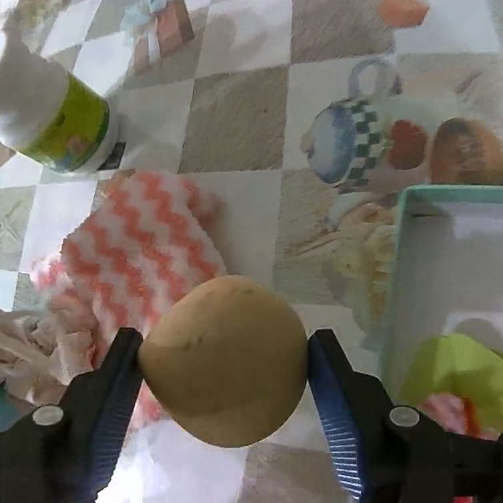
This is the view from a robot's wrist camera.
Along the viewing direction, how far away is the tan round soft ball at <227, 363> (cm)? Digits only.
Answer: 10.6
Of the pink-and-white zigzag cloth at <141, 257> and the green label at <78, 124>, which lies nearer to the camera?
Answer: pink-and-white zigzag cloth
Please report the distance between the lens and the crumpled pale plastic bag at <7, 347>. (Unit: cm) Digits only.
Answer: 18.0
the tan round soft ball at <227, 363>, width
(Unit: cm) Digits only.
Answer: 4.7
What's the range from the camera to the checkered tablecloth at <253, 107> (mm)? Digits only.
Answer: 226
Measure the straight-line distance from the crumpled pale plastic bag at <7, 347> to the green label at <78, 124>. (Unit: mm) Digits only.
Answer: 132
